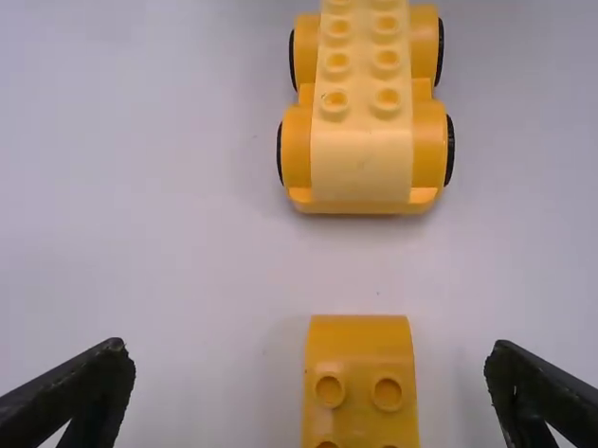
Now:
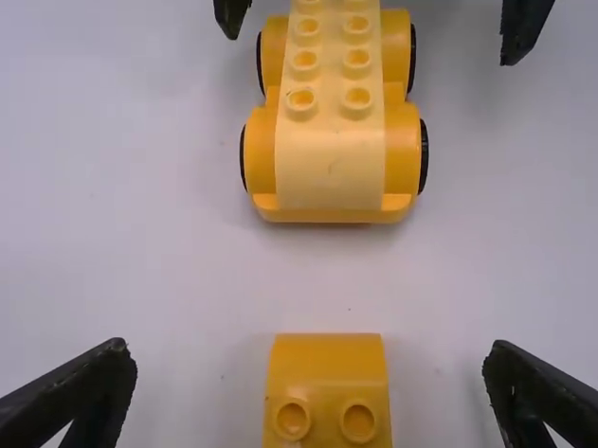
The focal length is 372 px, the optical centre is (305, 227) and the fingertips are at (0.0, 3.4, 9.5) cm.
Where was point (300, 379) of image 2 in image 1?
[335, 355]
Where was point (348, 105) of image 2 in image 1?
[378, 106]
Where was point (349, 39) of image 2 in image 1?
[379, 39]
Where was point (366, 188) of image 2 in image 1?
[395, 183]
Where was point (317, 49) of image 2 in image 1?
[348, 50]
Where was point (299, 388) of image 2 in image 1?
[334, 363]
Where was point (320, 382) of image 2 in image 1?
[354, 358]
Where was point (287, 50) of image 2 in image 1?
[320, 51]
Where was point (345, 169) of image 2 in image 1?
[375, 166]
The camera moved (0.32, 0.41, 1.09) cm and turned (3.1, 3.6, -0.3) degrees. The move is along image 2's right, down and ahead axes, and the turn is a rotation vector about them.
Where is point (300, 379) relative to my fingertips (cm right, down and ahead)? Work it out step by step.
Match in image 1: (335, 355)
Lens distortion: small
Without the rotation = (335, 355) rotated by (-3.1, -3.6, 0.3) degrees = (311, 378)
Disparity in x = 311 - 300 = 11 px
Pixels from centre = 311 - 305 = 6 px
Depth = (focal length * move right - pixels from centre * move ahead) / disparity = (372 * 0.32 - 6 * 1.09) / 11 = (119.04 - 6.54) / 11 = 112.5 / 11 = 10.2 cm
Right of the camera = (x - centre x) * depth / focal length = (300 - 305) * 10.2 / 372 = -0.1 cm
Down from the camera = (y - centre y) * depth / focal length = (379 - 227) * 10.2 / 372 = 4.2 cm
From the fingertips = (right, down, depth) - fingertips = (-0.1, 4.2, 10.2) - (0.0, 3.4, 9.5) = (-0.1, 0.8, 0.7) cm
Is that point where the fingertips would close? maybe
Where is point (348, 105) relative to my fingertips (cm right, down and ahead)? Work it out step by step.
Match in image 1: (378, 106)
Lens distortion: small
Without the rotation = (378, 106) rotated by (-3.1, -3.6, 0.3) degrees = (354, 129)
Disparity in y = 129 - 105 = 24 px
Pixels from centre = 129 - 227 = -98 px
Depth = (focal length * move down - pixels from centre * move ahead) / disparity = (372 * 0.41 - (-98) * 1.09) / 24 = (152.52 - (-106.82)) / 24 = 259.34 / 24 = 10.8 cm
Right of the camera = (x - centre x) * depth / focal length = (348 - 305) * 10.8 / 372 = 1.2 cm
Down from the camera = (y - centre y) * depth / focal length = (105 - 227) * 10.8 / 372 = -3.5 cm
From the fingertips = (right, down, depth) - fingertips = (1.2, -3.5, 10.8) - (0.0, 3.4, 9.5) = (1.2, -6.9, 1.3) cm
Is that point where the fingertips would close? no
